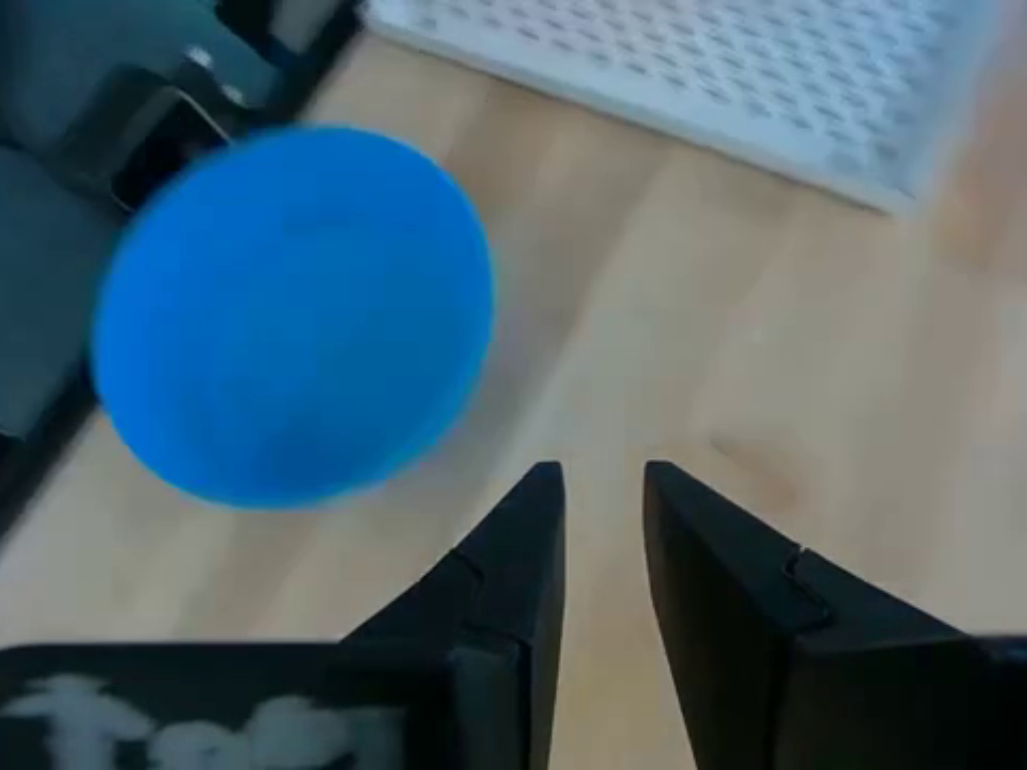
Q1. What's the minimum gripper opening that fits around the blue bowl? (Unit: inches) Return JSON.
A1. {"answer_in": 4.6}

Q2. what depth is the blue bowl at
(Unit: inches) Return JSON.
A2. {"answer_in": 9.7}

